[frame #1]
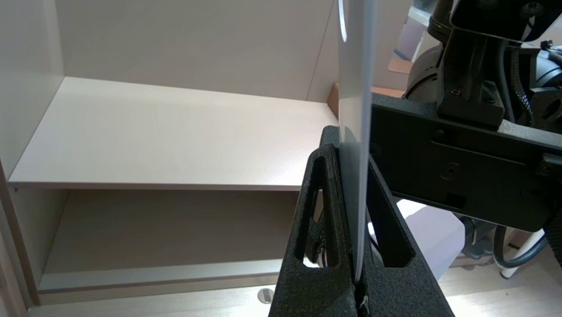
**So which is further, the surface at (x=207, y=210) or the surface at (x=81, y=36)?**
The surface at (x=207, y=210)

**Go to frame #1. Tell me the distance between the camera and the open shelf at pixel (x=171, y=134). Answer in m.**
Approx. 0.877 metres

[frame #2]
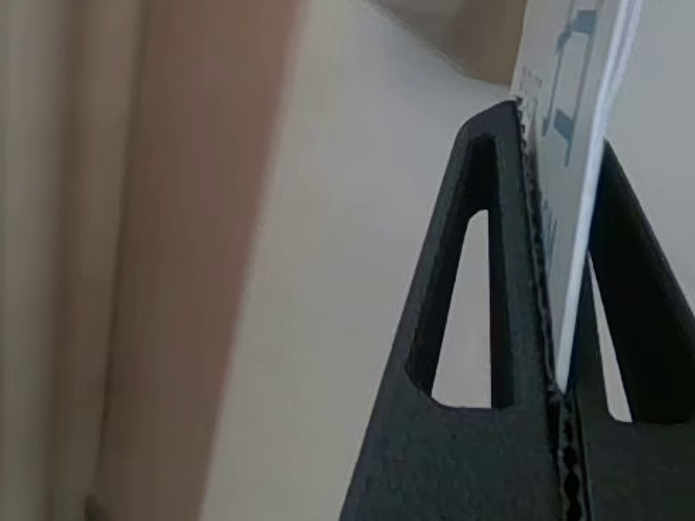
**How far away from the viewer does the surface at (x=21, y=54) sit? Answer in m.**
Approx. 0.504 metres

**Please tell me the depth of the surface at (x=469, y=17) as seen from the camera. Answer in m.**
Approx. 0.241 metres

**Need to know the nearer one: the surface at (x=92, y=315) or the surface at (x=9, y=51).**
The surface at (x=9, y=51)

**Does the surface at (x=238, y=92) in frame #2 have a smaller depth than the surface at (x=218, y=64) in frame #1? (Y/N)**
Y

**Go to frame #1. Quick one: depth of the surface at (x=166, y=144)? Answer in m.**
Approx. 0.845 metres

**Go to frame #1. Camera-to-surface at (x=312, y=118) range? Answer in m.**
Approx. 1.098 metres

